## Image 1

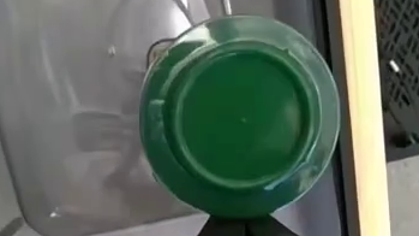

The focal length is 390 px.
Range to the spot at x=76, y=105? Approximately 187 millimetres.
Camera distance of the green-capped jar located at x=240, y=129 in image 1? Approximately 86 millimetres.
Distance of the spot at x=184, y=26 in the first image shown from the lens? Approximately 188 millimetres.
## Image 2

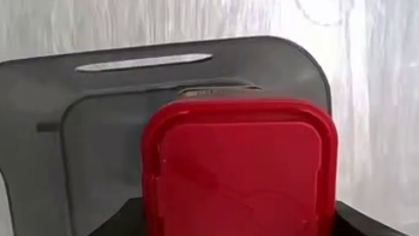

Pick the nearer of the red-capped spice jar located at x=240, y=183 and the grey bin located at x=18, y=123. The red-capped spice jar.
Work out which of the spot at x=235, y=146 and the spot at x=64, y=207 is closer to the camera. The spot at x=235, y=146.
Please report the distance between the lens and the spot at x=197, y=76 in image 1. Approximately 84 millimetres.
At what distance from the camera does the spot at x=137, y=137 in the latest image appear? Approximately 223 millimetres.
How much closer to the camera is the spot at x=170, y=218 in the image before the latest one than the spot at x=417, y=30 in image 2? 34 millimetres.
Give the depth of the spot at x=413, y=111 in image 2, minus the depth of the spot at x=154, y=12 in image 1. 45 millimetres.
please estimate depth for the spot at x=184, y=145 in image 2 Approximately 89 millimetres.
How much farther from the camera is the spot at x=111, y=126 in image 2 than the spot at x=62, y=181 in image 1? 33 millimetres.
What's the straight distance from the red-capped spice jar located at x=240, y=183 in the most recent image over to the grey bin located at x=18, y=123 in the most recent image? Approximately 136 millimetres.
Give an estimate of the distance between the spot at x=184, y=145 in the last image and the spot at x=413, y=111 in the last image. Approximately 191 millimetres.
